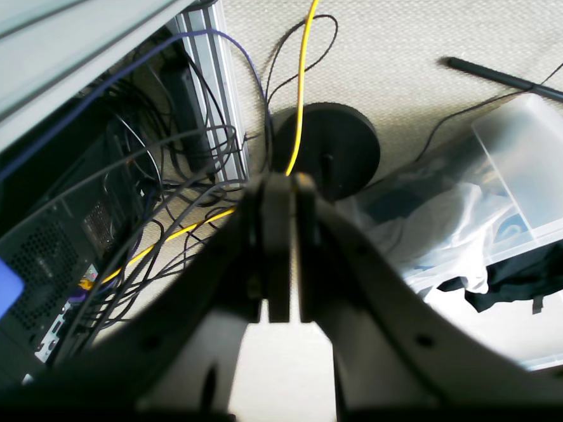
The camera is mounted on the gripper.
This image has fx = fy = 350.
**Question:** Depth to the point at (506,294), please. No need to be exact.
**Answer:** About 64 cm

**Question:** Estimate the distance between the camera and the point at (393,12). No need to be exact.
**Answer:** About 53 cm

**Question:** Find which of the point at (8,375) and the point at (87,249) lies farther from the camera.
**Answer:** The point at (87,249)

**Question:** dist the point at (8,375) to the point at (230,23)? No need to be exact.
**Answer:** About 56 cm

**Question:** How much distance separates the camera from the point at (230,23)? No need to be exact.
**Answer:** About 56 cm

